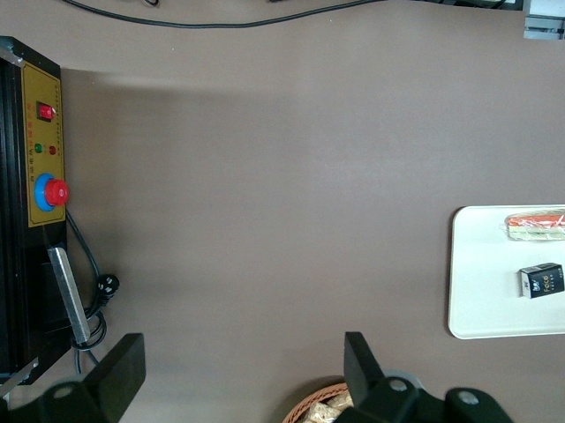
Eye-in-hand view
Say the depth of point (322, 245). I'd say 23.6 inches.
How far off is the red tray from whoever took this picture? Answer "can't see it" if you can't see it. can't see it
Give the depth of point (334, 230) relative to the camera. Approximately 23.6 inches.
